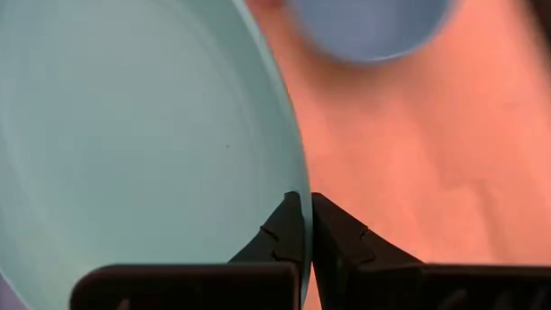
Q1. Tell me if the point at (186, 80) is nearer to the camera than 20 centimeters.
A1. yes

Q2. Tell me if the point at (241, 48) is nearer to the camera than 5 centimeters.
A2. no

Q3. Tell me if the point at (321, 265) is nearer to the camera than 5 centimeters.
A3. no

